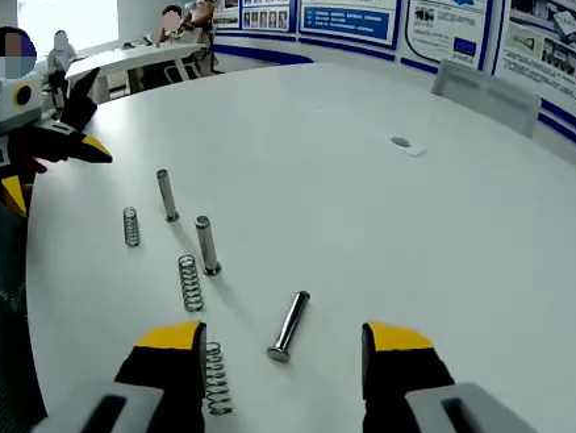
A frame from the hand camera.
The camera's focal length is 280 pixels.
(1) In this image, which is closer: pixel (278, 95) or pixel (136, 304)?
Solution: pixel (136, 304)
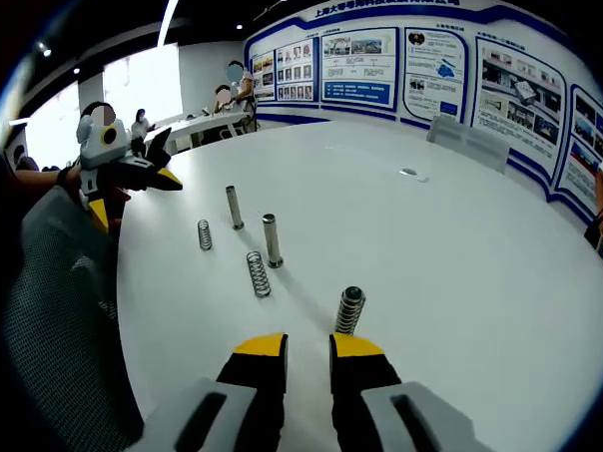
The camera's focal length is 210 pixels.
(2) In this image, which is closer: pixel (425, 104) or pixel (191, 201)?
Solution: pixel (191, 201)
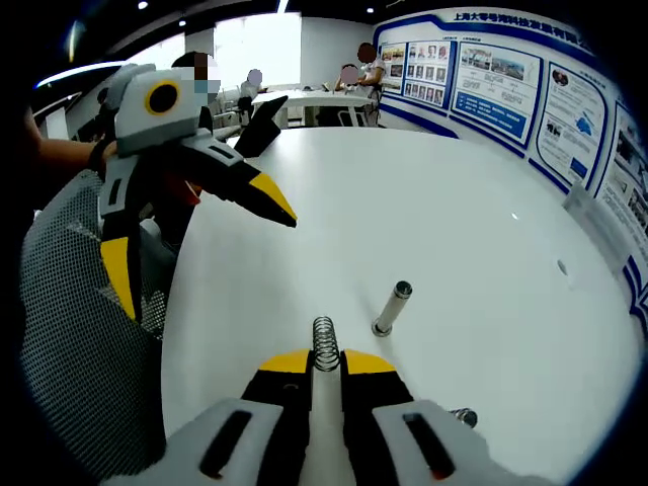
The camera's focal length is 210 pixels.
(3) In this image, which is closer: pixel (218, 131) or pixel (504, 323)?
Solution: pixel (504, 323)
